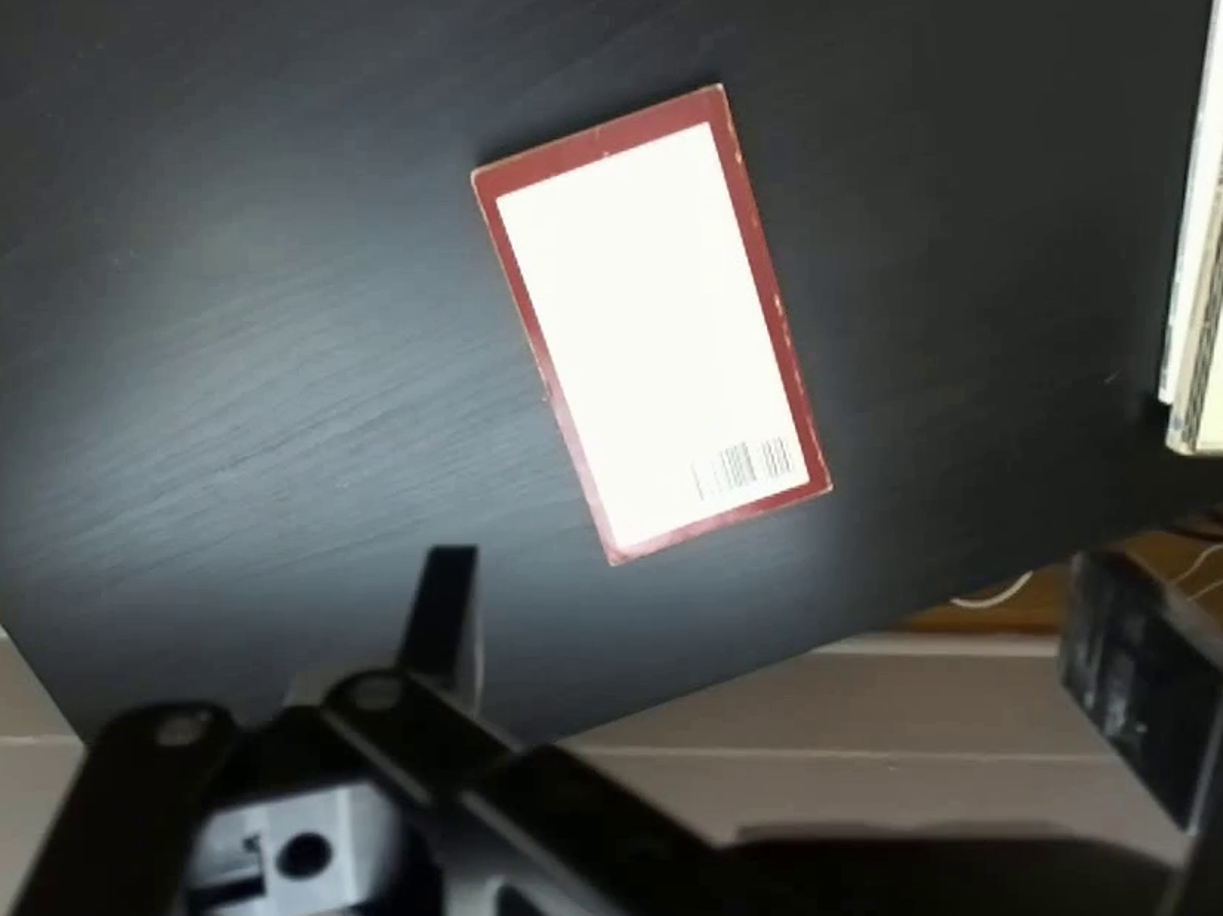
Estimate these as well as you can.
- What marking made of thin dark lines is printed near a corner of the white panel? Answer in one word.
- Barcode
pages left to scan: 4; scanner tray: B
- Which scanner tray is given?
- Tray B
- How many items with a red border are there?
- There is one item with a red border.
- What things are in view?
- A red and white book, a dark tabletop, a pale stack at the edge, a white cable and gripper parts
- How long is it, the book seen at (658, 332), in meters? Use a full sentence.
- In the real world, the longest dimension of the book seen at (658, 332) is about 0.190 metres.
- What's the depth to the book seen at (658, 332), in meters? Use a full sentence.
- From where the picture was taken, the book seen at (658, 332) is about 0.478 metres away.
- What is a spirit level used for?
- Checking if a surface is level
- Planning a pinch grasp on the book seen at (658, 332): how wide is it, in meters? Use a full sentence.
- The breadth of the book seen at (658, 332) is about 0.109 metres.
